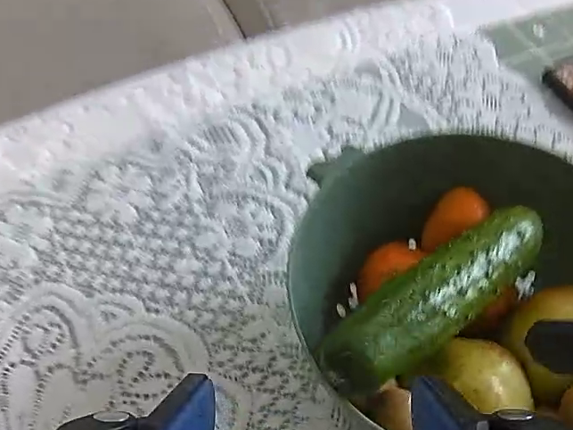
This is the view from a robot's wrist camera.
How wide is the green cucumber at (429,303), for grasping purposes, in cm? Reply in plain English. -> Somewhere near 3.6 cm.
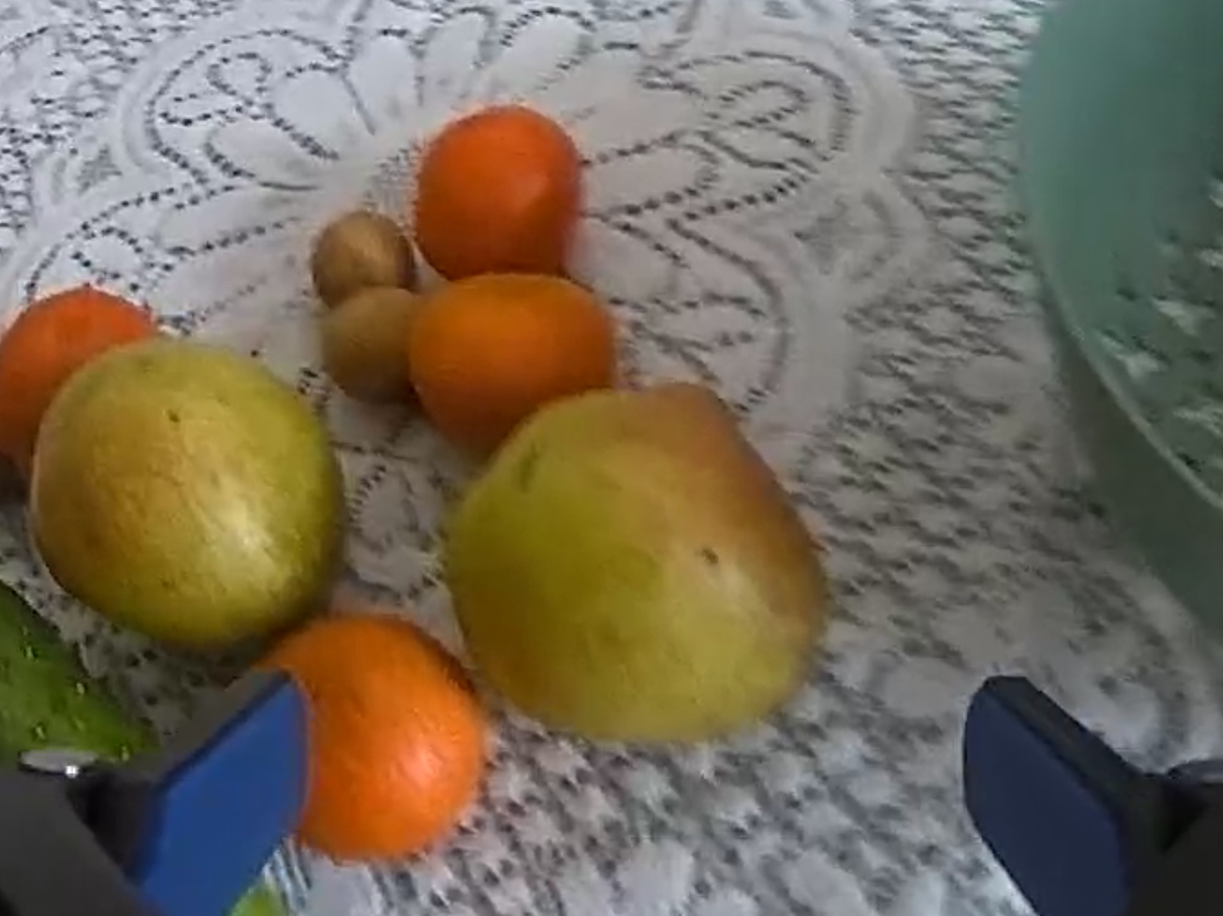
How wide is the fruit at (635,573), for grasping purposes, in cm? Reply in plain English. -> Somewhere near 6.2 cm.
